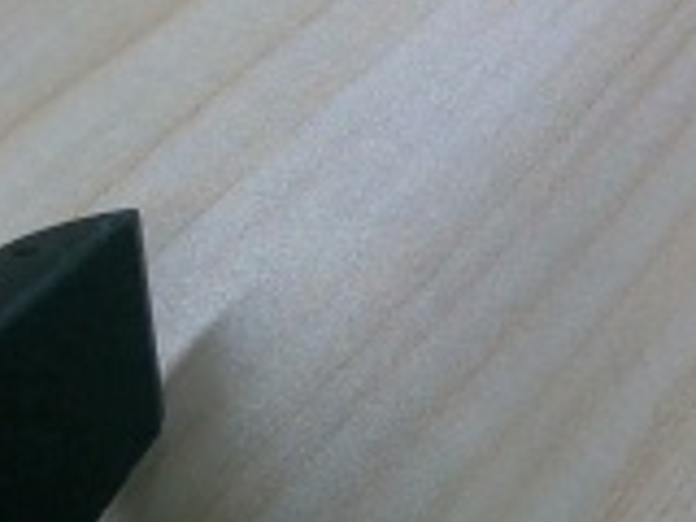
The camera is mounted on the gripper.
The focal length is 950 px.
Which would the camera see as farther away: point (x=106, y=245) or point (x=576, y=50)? point (x=576, y=50)
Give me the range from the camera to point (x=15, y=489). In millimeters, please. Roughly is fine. 71 millimetres
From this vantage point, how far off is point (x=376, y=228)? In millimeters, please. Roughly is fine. 108 millimetres
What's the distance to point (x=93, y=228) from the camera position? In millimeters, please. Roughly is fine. 82 millimetres
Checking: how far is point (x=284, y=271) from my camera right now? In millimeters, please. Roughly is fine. 107 millimetres
